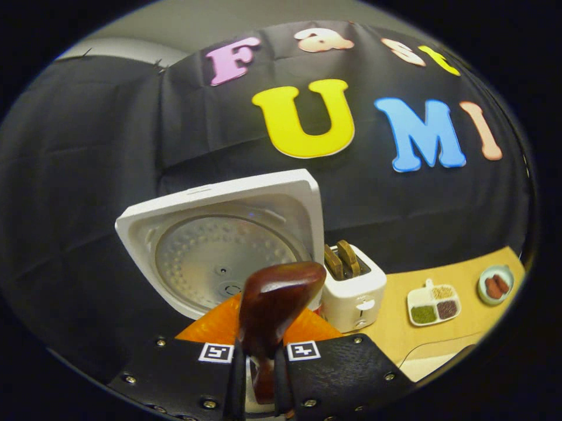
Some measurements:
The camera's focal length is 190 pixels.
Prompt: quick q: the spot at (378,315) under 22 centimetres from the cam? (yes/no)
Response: no

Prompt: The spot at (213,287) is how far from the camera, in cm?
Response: 21.1 centimetres

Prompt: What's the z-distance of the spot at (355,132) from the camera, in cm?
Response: 52.8 centimetres

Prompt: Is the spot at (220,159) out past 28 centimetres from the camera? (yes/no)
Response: yes

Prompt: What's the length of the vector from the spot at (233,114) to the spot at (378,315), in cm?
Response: 83.4 centimetres

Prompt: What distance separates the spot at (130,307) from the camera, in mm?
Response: 644 millimetres

